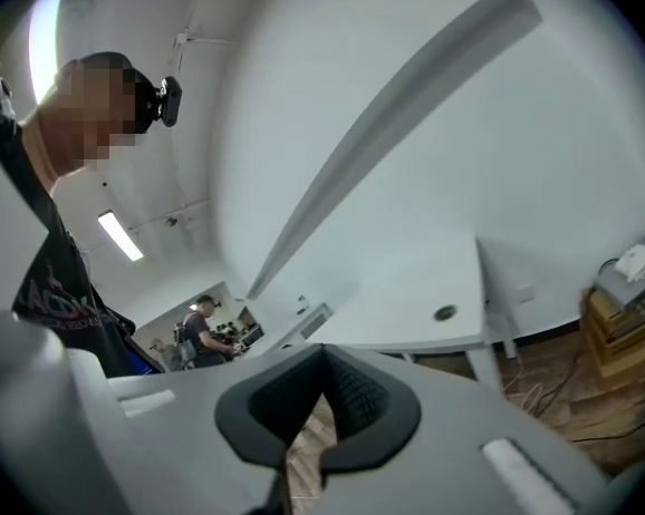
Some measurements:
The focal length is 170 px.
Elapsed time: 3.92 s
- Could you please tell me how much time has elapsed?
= The elapsed time is 3.92 s.
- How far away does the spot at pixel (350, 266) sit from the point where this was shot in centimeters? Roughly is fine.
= 120
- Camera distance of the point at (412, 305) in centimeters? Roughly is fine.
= 51
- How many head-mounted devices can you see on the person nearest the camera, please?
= Just one.
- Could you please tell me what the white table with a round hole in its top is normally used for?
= A table like that is normally used as a surface for working or placing things on.
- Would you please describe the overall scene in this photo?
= This is a wide-angle indoor view of a room with white walls, bright ceiling lights and a brown wood-look floor. A person in dark clothing with a device strapped to their head stands close by on the left, and someone else is farther back. Dark gripper jaws are visible at the bottom, with a white table beyond them.
